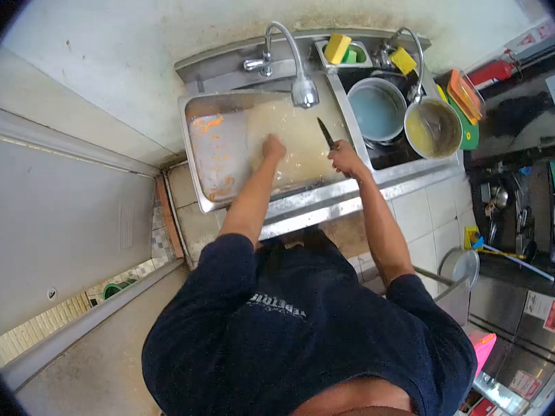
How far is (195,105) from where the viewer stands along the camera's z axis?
1.710 ft

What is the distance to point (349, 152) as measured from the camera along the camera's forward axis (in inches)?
18.31

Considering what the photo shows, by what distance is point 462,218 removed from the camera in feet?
4.85

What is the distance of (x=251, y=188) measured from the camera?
0.44 meters

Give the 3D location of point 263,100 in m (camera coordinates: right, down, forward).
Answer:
(-0.051, -0.365, 0.661)

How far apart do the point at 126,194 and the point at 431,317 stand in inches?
53.56

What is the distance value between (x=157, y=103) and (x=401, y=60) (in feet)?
3.14

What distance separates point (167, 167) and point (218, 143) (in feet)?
2.78

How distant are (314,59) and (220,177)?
0.52 m

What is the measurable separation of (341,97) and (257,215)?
509 mm

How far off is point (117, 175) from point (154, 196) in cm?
42.4

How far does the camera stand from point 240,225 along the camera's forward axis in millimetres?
387

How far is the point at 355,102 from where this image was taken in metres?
0.90

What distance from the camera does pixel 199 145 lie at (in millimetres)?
578

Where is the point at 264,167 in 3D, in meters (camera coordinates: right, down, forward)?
(-0.030, -0.091, 0.478)

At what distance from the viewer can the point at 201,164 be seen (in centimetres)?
57.6

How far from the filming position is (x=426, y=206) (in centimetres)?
146.8

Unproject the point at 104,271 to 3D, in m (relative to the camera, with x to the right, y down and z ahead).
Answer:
(-1.053, 0.378, 0.937)
